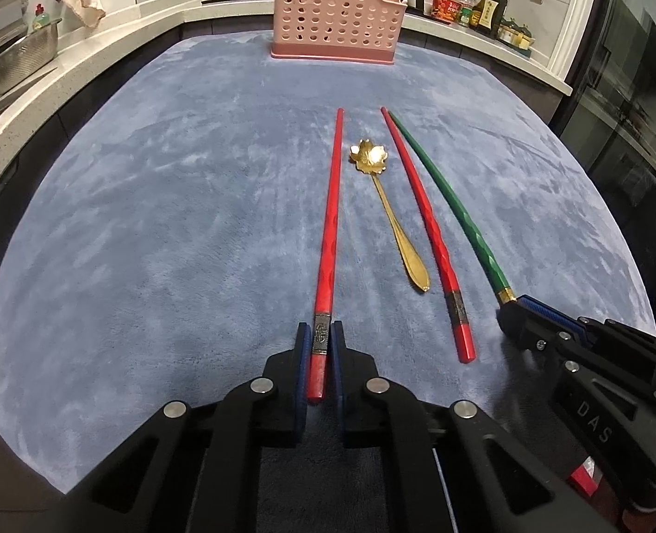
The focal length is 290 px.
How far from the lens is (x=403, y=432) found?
0.057 metres

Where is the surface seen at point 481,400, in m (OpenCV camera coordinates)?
(0.080, 0.070, 0.121)

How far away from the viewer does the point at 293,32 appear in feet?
0.939

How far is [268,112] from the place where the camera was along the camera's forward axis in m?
0.228

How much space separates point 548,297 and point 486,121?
24.6 cm

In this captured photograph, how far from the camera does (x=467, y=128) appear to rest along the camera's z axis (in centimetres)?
26.1

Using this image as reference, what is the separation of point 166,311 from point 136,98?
291 mm

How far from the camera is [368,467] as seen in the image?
10.3 cm

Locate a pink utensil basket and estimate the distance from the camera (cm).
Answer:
[334, 12], 26.4 cm

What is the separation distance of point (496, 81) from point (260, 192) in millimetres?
582

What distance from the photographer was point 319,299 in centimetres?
14.0

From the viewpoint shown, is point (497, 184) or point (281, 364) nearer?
point (281, 364)

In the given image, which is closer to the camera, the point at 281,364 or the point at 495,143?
the point at 281,364

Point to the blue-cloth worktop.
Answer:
(157, 234)

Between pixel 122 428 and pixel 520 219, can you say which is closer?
pixel 122 428

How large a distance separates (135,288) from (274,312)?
8.1cm

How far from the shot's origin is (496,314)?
0.149 metres

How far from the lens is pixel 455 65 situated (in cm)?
42.0

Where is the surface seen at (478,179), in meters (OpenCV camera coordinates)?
(0.131, -0.073, 0.213)
